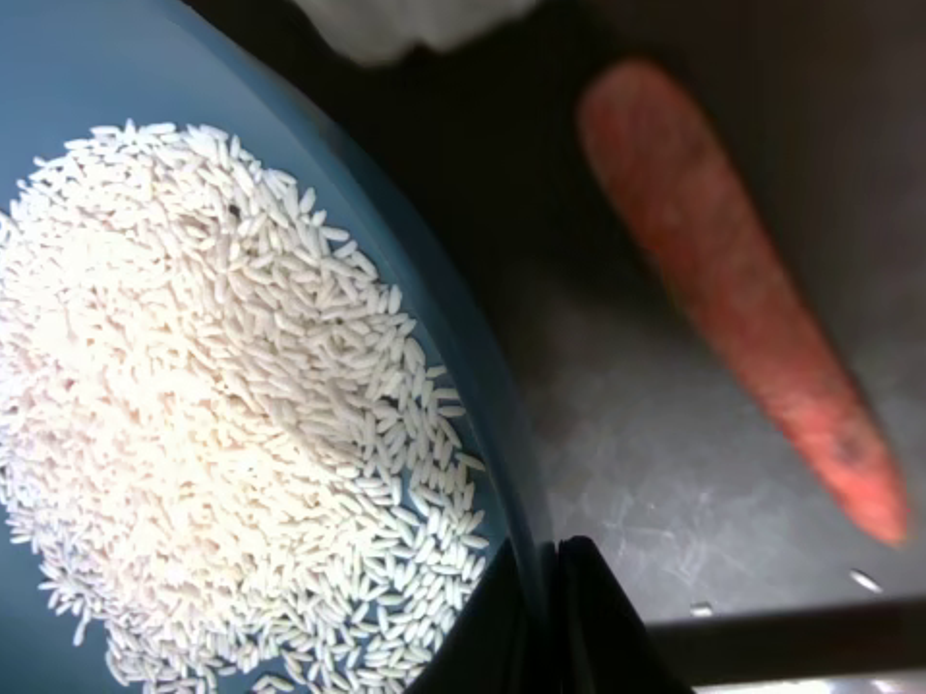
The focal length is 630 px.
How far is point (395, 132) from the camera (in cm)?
18.0
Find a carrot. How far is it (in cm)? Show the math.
Pixel: (665, 174)
Edges: (605, 73), (887, 542)
Size in pixels = √((887 - 605)² + (542 - 73)²) = 547 px
Real size ≈ 13.2 cm
Distance = focal length · real size / size in pixels = 630 · 13.2 / 547 = 15.2 cm
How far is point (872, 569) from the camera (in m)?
0.164
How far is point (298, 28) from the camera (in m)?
0.181
